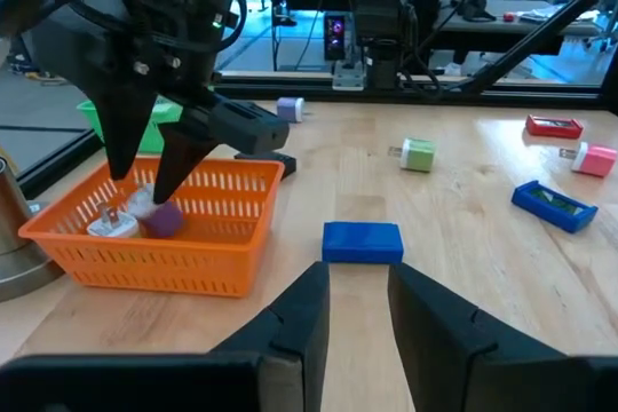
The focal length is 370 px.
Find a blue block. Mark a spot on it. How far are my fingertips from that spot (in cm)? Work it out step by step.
Where the fingertips would meet: at (357, 275), depth ≈ 11.0 cm
Blue block: at (359, 242), depth ≈ 28.7 cm
Forward = object depth - fingertip depth = 28.7 - 11.0 = 17.7 cm
Right of the fingertips ≈ 1.8 cm
Down from the fingertips ≈ 0.5 cm
Distance = sqrt(forward^2 + right^2 + down^2) = sqrt(17.7^2 + 1.8^2 + 0.5^2) = 17.8 cm
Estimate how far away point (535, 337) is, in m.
0.236
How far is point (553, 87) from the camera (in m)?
0.616
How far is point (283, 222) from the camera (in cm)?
33.5
